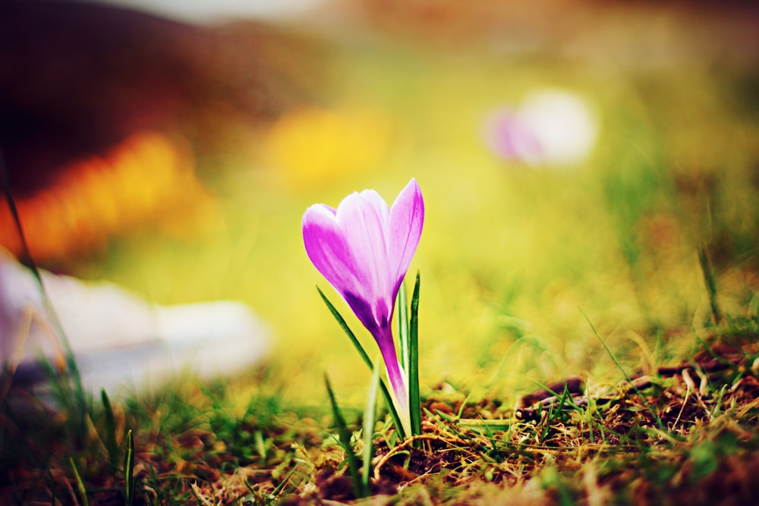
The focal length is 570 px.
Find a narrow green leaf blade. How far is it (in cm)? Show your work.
Pixel: (415, 362)
Edges: (415, 435), (417, 271)
Apparent span = √((417 - 415)² + (435 - 271)²) = 164 px
Real span ≈ 6.3 cm
Depth = focal length × real span / apparent span = 570 × 6.3 / 164 = 21.9 cm
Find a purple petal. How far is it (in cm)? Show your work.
Pixel: (404, 231)
Edges: (394, 300), (412, 178)
Apparent span = √((412 - 394)² + (300 - 178)²) = 123 px
Real span ≈ 4.6 cm
Depth = focal length × real span / apparent span = 570 × 4.6 / 123 = 21.3 cm
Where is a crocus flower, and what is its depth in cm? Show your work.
Pixel: (369, 263)
Edges: (357, 193), (405, 427)
Apparent span = √((405 - 357)² + (427 - 193)²) = 239 px
Real span ≈ 8.9 cm
Depth = focal length × real span / apparent span = 570 × 8.9 / 239 = 21.2 cm
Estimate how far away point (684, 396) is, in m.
0.241
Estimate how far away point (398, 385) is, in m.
0.223
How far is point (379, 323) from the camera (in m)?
0.222
